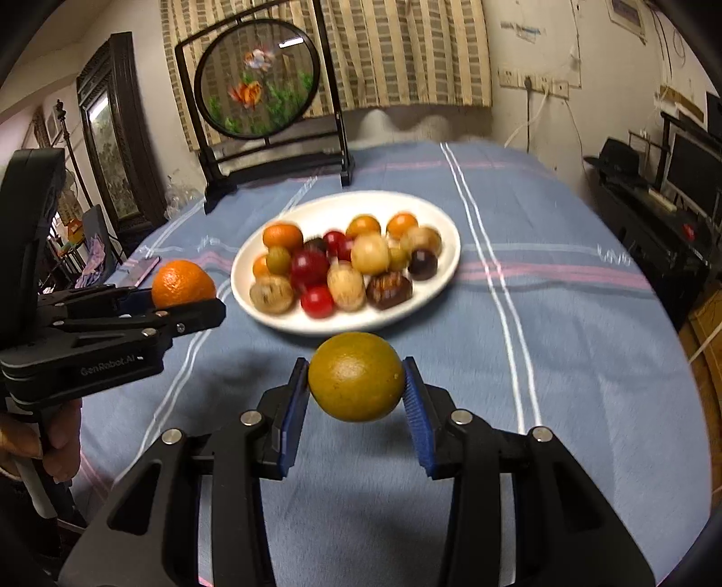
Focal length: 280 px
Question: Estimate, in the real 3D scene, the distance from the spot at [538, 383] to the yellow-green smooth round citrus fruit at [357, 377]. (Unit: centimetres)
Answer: Roughly 15.8 centimetres.

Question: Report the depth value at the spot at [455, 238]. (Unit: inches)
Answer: About 10.7 inches.

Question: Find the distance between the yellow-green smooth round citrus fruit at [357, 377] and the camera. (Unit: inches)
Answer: The yellow-green smooth round citrus fruit at [357, 377] sits about 3.9 inches away.

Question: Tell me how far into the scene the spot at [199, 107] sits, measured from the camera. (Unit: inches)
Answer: Depth: 17.9 inches.

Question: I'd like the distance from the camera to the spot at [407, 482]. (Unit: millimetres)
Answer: Looks like 143 millimetres.

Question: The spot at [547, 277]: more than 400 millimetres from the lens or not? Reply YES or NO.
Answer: NO

